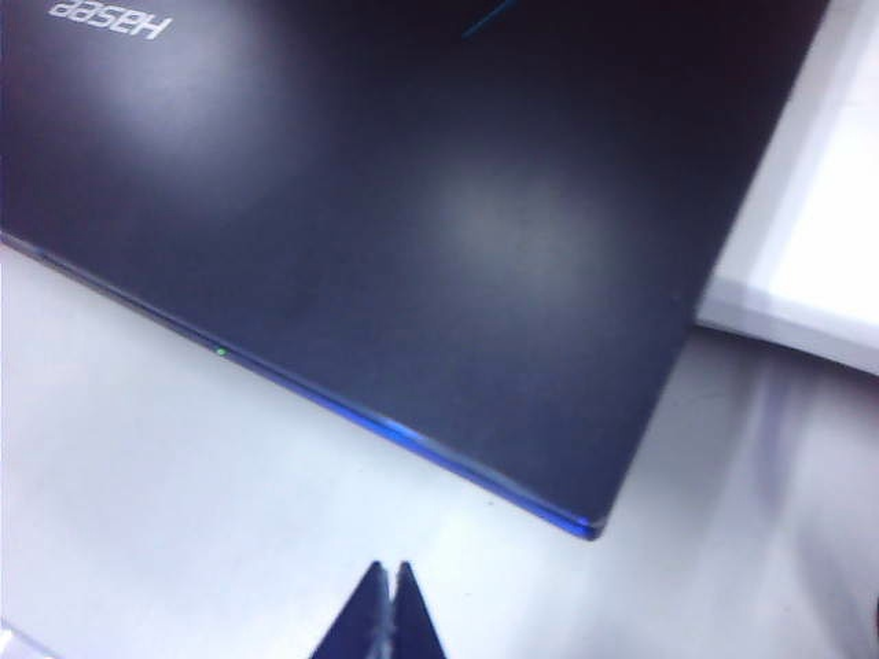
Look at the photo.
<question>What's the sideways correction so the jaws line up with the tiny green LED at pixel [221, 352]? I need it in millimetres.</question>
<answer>36 millimetres to the left</answer>
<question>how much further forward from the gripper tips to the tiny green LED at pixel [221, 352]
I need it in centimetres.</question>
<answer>approximately 3.8 centimetres</answer>
